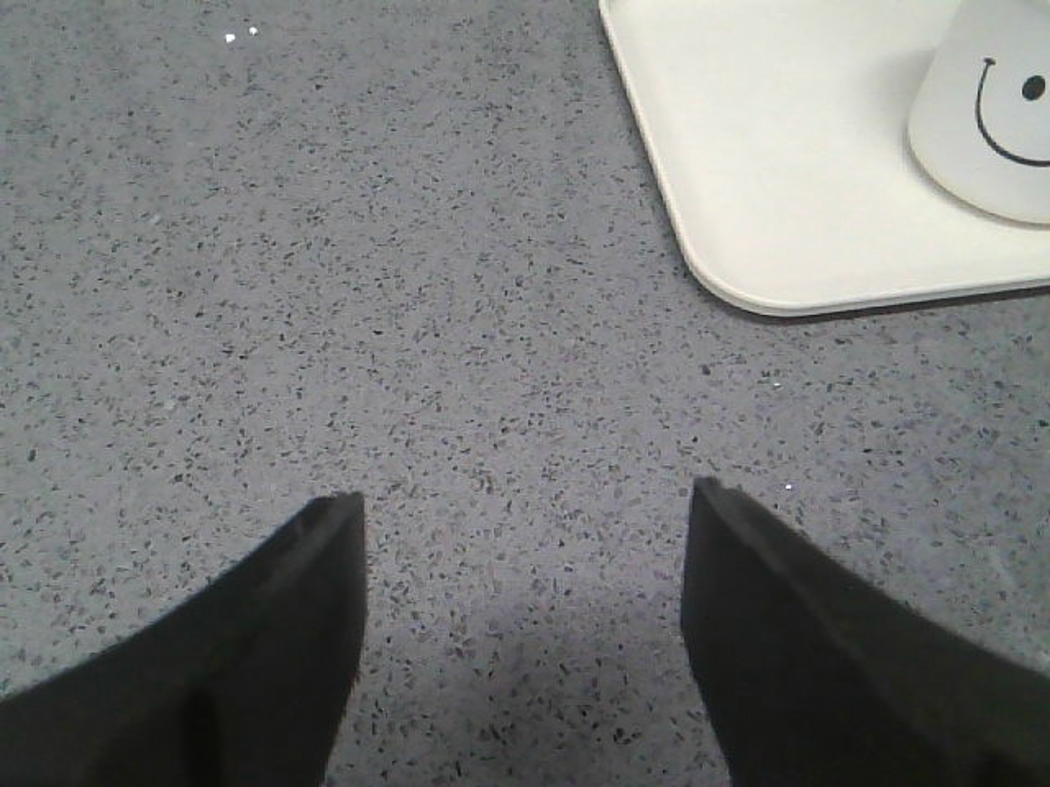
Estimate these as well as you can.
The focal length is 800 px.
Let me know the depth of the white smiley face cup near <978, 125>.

About 29.6cm.

